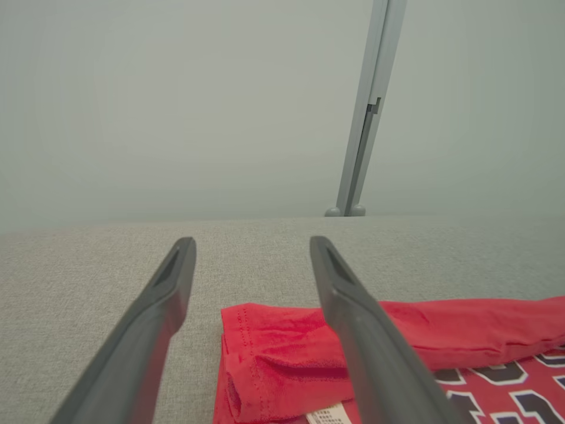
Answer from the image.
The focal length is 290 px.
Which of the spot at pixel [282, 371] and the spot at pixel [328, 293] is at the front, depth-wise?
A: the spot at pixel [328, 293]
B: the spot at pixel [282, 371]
A
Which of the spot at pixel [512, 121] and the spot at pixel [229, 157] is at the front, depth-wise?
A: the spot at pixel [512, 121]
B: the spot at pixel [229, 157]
B
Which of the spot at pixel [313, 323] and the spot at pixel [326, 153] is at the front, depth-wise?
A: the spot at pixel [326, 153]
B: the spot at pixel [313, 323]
B
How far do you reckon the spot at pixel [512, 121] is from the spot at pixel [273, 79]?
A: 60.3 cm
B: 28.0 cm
A
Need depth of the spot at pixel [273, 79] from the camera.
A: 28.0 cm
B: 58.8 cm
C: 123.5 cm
B
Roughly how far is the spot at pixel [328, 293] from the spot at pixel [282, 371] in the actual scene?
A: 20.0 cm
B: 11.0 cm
B
